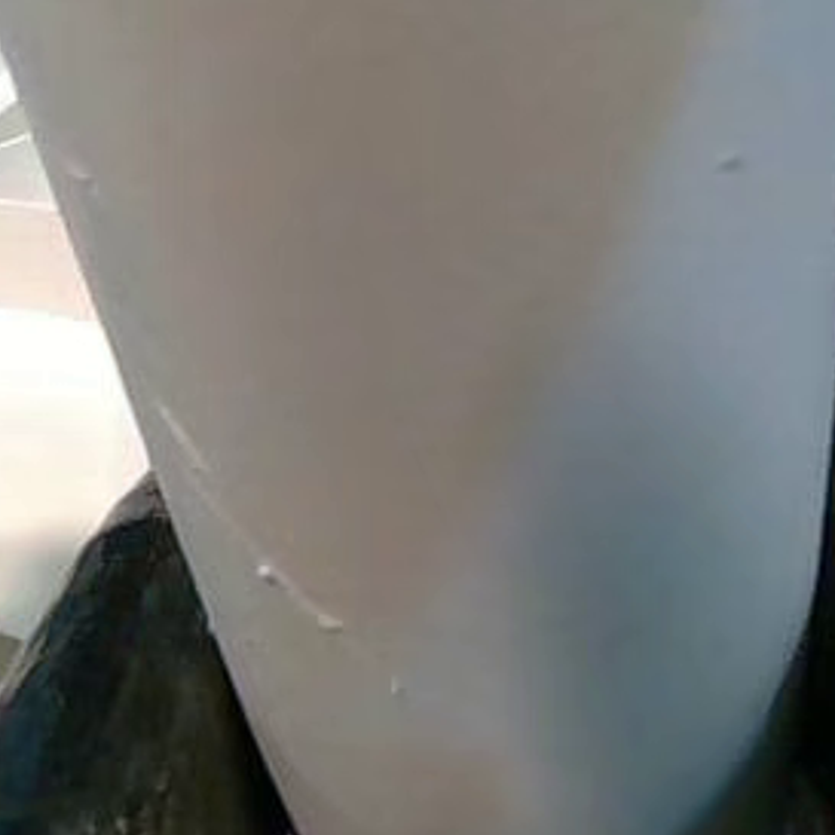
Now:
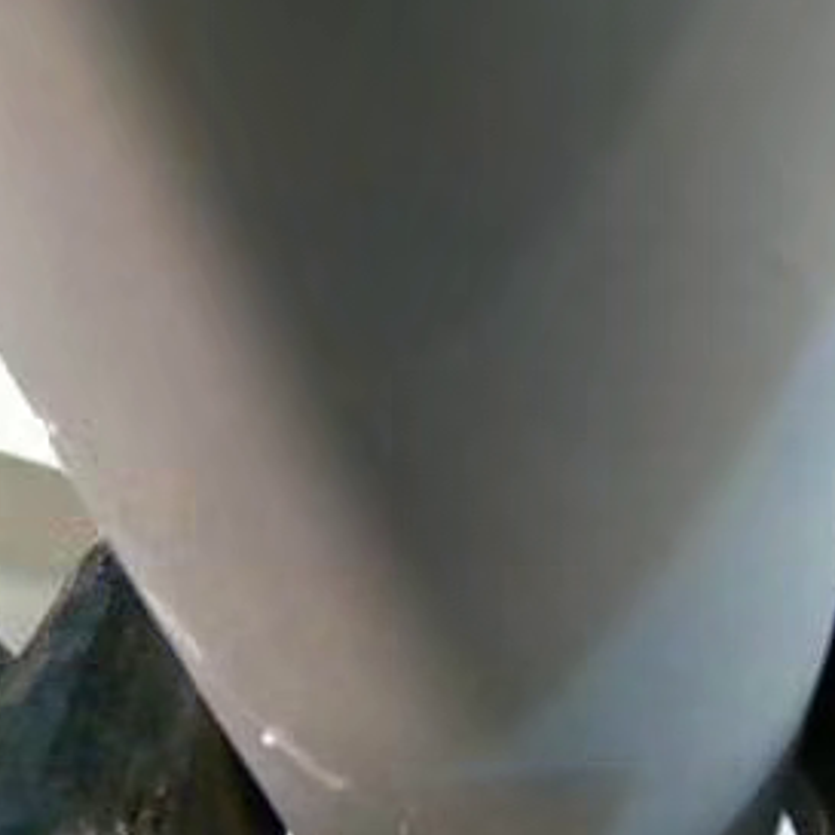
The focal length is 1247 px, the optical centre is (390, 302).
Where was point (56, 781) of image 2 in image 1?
on the gripper
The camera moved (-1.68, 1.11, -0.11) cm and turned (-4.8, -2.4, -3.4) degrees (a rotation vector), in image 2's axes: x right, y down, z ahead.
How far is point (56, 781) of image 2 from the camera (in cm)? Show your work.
Same point in image 1: it moves with the camera, so can't triangulate
Estimated depth ≈ 5.8 cm
